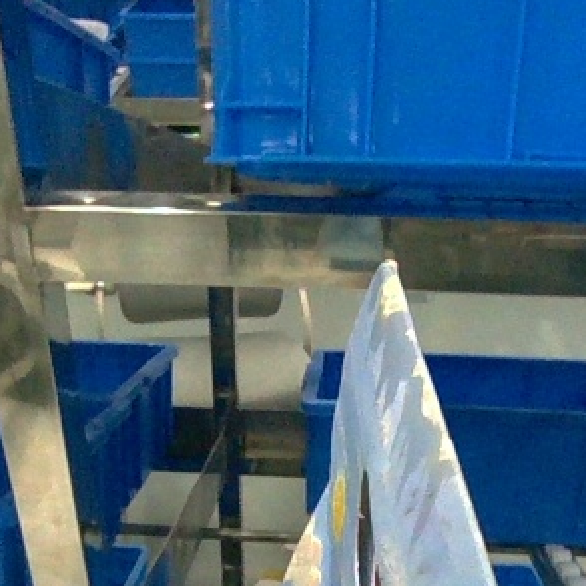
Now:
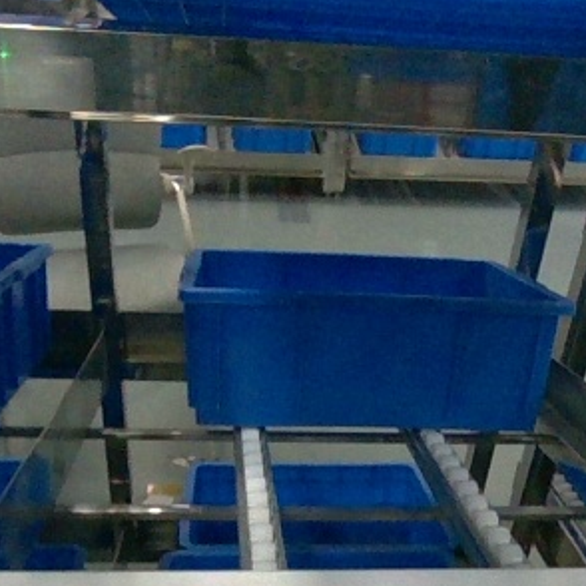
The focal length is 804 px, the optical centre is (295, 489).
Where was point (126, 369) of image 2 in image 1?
[244, 464]
